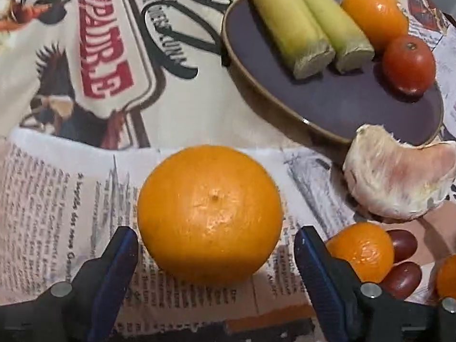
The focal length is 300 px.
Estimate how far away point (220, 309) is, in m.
0.12
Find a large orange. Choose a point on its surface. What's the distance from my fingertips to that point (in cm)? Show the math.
Where the fingertips would meet: pixel (217, 232), depth ≈ 13.1 cm
Large orange: pixel (210, 214), depth ≈ 10.7 cm
Forward = object depth − fingertip depth = 10.7 − 13.1 = -2.4 cm
Right of the fingertips ≈ -0.3 cm
Down from the fingertips ≈ -1.3 cm
Straight-line distance = √(forward² + right² + down²) = √((-2.4)² + (-0.3)² + (-1.3)²) = 2.7 cm
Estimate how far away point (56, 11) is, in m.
0.20
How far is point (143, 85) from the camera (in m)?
0.18
